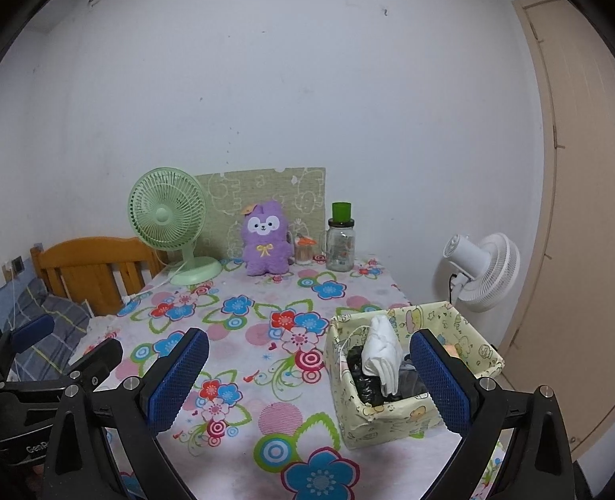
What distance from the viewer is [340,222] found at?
639 mm

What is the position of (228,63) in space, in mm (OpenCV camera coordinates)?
(-247, -590, 578)

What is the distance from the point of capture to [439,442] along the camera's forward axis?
0.647ft

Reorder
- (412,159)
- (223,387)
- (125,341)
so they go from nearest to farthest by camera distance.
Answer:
(223,387)
(125,341)
(412,159)

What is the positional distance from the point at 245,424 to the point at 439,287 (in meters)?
0.890

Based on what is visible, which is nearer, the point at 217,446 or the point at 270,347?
the point at 217,446

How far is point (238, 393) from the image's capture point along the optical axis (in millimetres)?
299

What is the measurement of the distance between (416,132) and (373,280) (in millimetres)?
510

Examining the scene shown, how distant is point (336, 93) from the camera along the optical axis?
2.104 ft

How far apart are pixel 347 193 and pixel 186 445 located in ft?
2.430

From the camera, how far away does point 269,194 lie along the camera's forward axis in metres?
0.738

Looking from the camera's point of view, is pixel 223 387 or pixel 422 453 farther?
pixel 223 387

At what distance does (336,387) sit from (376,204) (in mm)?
623

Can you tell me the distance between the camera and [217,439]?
0.221 metres

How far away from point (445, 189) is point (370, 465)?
0.842 metres

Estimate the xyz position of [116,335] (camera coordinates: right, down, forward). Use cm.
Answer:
(-40.9, 17.6, 38.3)

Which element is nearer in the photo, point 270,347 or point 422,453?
point 422,453

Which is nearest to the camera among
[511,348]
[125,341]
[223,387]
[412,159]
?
[223,387]

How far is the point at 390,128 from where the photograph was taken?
68.3 centimetres

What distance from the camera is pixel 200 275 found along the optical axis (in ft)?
2.096

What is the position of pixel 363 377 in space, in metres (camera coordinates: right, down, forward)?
(0.060, 0.134, 0.230)

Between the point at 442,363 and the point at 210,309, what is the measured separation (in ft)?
1.687

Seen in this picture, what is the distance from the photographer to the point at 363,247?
2.657 feet
